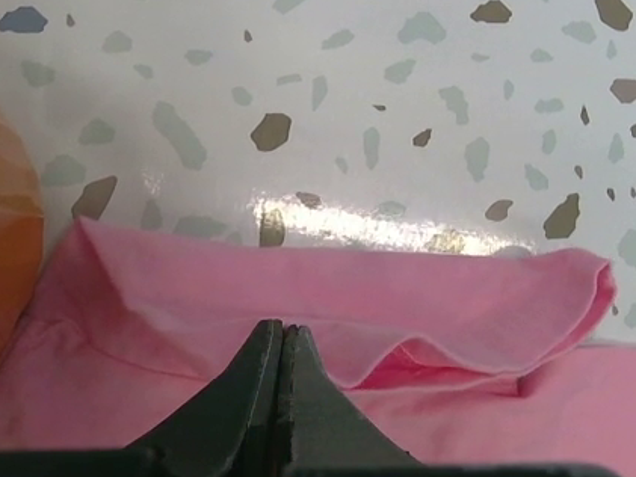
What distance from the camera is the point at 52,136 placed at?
0.238 meters

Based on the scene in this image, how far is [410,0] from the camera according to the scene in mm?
262

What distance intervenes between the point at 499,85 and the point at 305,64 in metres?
0.089

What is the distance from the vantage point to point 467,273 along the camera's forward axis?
0.863ft

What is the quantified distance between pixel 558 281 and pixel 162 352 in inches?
6.90

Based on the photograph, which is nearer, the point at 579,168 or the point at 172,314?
the point at 172,314

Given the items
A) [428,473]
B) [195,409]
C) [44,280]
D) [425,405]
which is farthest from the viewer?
[425,405]

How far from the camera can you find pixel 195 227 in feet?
0.811

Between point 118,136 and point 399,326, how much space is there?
0.143 meters

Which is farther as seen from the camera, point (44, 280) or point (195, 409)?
point (44, 280)

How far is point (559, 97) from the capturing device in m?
0.273

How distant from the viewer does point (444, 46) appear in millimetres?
264

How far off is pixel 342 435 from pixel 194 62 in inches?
7.99

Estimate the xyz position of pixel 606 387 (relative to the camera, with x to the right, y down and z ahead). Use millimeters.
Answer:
(136, 70, 276)

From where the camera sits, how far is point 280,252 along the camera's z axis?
25.0 centimetres

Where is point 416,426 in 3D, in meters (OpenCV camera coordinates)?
(0.043, 0.083, 0.258)

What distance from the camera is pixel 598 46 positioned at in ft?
0.906

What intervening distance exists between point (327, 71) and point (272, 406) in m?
0.191

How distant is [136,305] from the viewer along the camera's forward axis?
0.236 m

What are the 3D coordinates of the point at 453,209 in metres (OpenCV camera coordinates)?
(0.061, -0.013, 0.265)

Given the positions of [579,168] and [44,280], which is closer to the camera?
[44,280]

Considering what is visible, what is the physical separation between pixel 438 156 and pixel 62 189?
16.1 centimetres

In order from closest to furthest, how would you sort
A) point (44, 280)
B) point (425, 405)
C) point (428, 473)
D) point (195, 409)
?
point (428, 473), point (195, 409), point (44, 280), point (425, 405)
